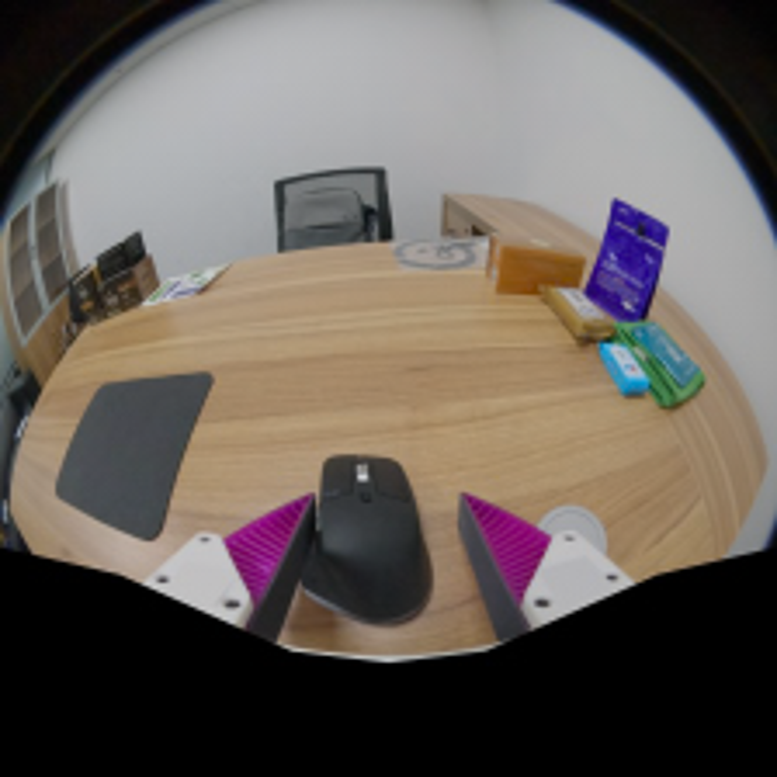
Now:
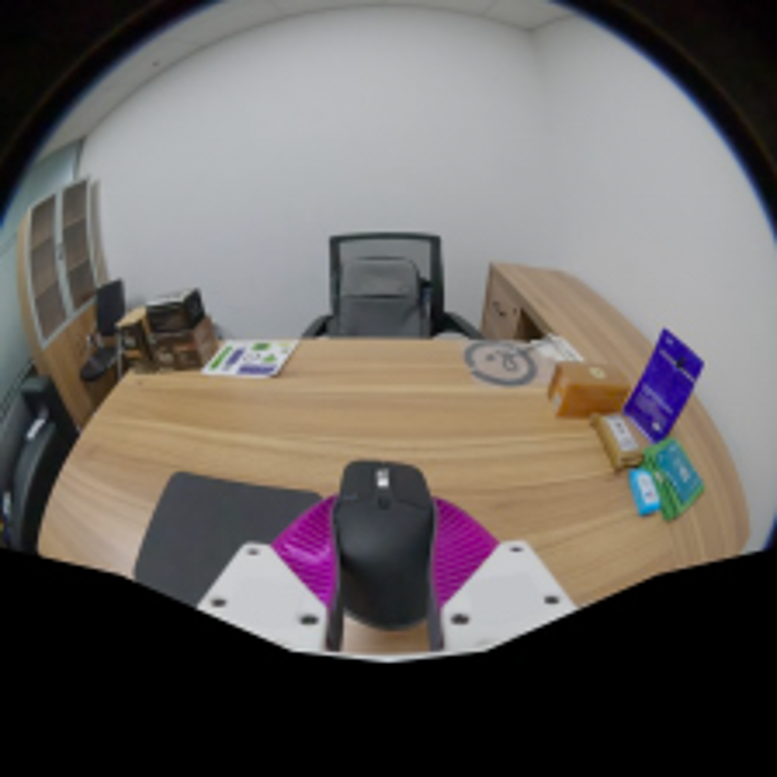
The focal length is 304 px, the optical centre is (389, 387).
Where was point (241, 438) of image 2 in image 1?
[158, 344]
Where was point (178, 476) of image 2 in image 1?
[103, 388]
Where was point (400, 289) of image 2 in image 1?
[344, 217]
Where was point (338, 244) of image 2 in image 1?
[282, 187]
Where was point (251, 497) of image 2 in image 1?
[152, 389]
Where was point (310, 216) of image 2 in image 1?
[263, 173]
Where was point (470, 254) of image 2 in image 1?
[426, 193]
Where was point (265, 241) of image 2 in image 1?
[221, 202]
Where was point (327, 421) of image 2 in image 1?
[238, 314]
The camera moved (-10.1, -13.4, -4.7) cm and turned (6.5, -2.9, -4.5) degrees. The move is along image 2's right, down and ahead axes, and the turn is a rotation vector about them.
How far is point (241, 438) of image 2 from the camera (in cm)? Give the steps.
Match in image 1: (158, 344)
Lens distortion: too large to triangulate
Depth ≈ 44.5 cm
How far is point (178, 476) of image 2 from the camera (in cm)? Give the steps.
Match in image 1: (103, 388)
Lens distortion: too large to triangulate
Depth ≈ 36.9 cm
